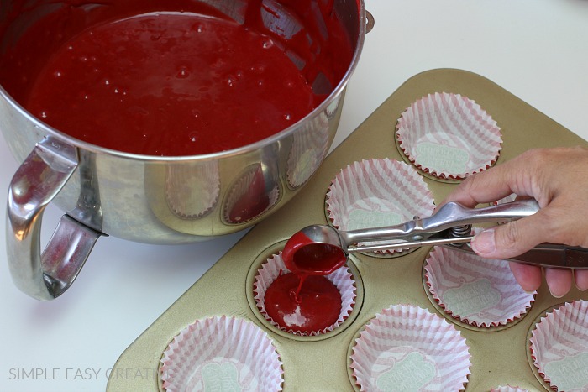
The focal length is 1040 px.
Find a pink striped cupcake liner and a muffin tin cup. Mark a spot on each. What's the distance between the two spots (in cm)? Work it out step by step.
Pink striped cupcake liner: at (475, 288), depth ≈ 64.2 cm
Muffin tin cup: at (272, 271), depth ≈ 61.9 cm
Difference in the image plane ≈ 12.6 cm
Depth difference = 64.2 - 61.9 = 2.3 cm
Total distance = √(difference in the image plane² + depth difference²) = √(12.6² + 2.3²) = 12.8 cm
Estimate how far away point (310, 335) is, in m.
0.594
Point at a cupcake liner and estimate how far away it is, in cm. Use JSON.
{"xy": [448, 136], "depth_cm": 70.7}
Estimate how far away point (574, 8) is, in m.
0.777
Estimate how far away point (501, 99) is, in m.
0.710
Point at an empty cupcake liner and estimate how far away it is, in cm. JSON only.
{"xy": [377, 196], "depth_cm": 67.5}
